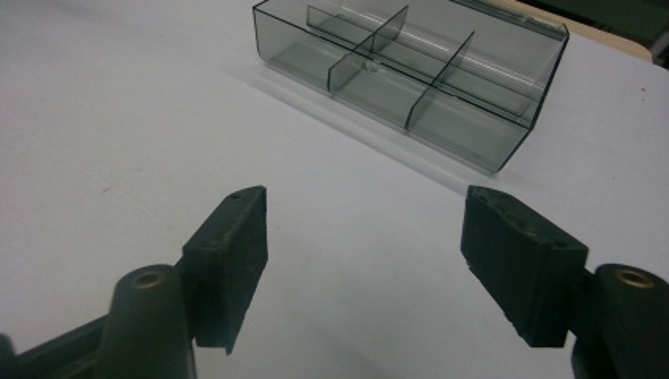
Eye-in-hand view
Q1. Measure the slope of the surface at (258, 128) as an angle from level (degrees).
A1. 0

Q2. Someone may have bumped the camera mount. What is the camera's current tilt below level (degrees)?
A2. 52

